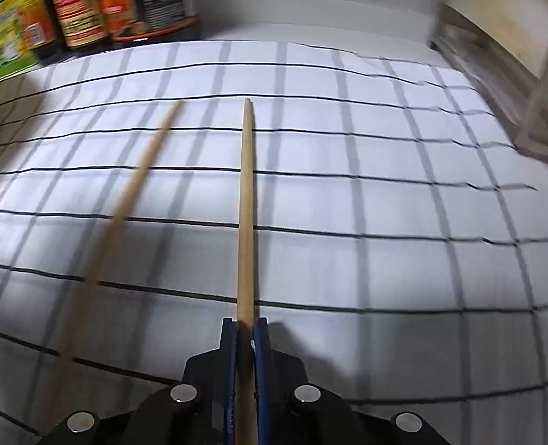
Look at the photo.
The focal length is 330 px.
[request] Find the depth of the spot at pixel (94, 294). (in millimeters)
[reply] 133 mm
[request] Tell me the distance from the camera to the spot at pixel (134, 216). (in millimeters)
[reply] 162 mm
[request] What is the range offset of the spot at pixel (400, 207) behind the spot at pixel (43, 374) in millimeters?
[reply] 59 mm
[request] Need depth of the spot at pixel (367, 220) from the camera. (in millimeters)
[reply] 162 mm
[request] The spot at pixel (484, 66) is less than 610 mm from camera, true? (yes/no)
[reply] yes
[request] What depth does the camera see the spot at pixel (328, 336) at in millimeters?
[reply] 126 mm
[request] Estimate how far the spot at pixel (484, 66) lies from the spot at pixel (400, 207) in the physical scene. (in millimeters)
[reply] 273 mm
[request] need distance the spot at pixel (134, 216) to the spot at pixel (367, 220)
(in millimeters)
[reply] 121 mm
